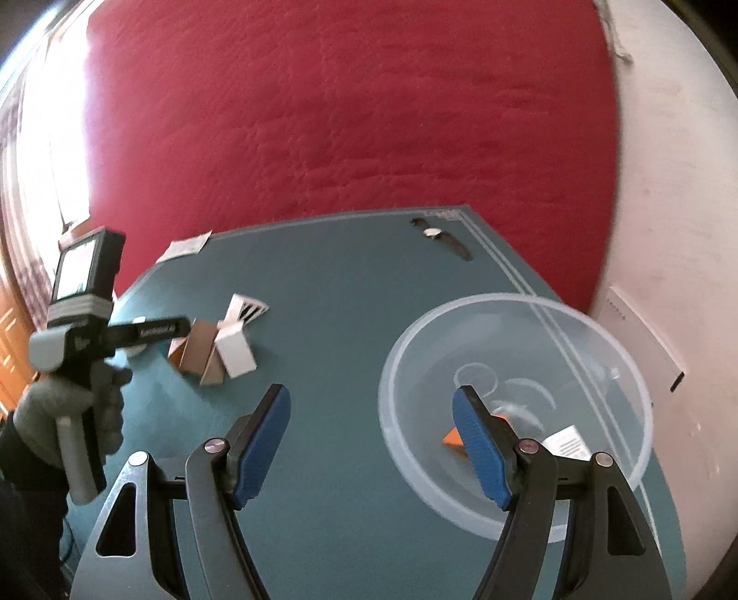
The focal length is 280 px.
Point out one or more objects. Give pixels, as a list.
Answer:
- bowl (478, 504)

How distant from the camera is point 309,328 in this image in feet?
0.983

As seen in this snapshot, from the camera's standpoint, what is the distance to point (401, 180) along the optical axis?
0.585 metres

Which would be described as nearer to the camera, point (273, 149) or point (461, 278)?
point (461, 278)

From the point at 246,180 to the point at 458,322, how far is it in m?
0.596

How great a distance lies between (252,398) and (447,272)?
0.924 ft

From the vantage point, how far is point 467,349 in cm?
24.8

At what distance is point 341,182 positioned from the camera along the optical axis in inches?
23.29

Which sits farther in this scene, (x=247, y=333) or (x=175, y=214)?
(x=175, y=214)

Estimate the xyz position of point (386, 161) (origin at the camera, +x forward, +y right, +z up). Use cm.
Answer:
(56.3, 3.7, 33.1)

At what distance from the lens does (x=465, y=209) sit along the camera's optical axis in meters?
0.577

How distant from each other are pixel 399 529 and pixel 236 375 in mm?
200

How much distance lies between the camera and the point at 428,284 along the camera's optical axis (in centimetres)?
34.7

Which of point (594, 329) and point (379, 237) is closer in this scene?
point (594, 329)

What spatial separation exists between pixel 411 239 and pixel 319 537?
0.435m

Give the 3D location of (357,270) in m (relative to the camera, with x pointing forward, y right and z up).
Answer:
(0.392, -0.018, 0.058)

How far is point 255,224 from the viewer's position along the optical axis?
639 millimetres

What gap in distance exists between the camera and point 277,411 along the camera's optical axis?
97mm
